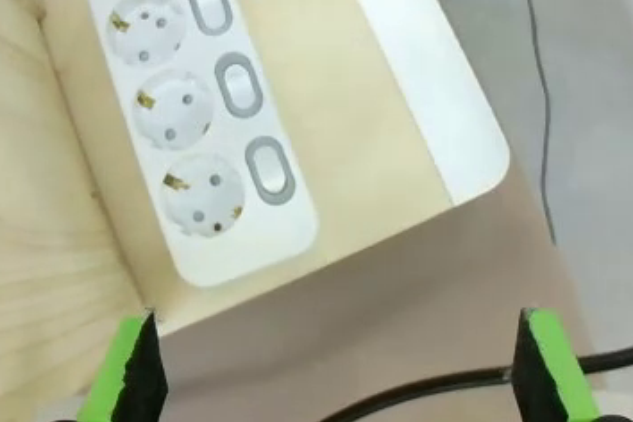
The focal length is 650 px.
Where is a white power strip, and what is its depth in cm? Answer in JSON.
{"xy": [219, 163], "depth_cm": 28.9}
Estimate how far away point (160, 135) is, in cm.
29.1
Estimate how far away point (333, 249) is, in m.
0.32
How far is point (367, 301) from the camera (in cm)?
37.2
